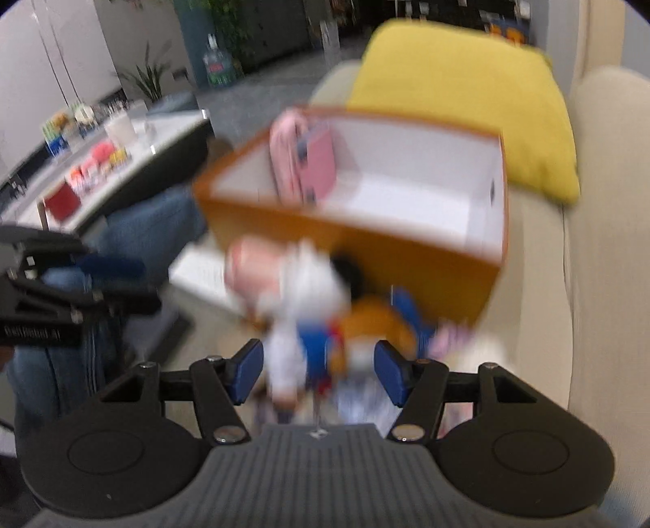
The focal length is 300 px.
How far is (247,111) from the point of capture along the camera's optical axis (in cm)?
183.9

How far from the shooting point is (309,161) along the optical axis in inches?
13.92

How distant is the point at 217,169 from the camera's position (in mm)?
301

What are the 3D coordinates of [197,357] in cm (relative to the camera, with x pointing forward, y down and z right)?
(30.5, 9.3, -13.4)

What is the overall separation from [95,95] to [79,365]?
7.754ft

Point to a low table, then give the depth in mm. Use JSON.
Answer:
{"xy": [139, 147], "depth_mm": 761}

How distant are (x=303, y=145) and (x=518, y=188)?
0.347 meters

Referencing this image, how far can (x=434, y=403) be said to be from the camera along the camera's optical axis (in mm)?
68

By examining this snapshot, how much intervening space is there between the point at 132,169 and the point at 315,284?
731 mm

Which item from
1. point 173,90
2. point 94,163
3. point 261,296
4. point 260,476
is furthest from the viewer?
point 173,90

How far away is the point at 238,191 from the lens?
337 mm

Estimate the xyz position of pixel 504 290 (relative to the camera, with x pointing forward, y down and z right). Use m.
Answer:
(0.299, 0.021, 0.210)

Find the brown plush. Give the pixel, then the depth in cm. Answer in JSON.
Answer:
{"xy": [365, 325], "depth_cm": 21.3}

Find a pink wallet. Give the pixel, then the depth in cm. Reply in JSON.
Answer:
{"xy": [315, 168], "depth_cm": 36.9}

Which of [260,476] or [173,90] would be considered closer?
[260,476]

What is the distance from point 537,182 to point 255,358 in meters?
0.484

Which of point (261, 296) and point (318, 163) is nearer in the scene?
point (261, 296)

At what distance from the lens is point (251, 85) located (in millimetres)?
2291

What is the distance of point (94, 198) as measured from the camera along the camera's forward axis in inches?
24.32

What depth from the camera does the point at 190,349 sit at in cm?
31.2
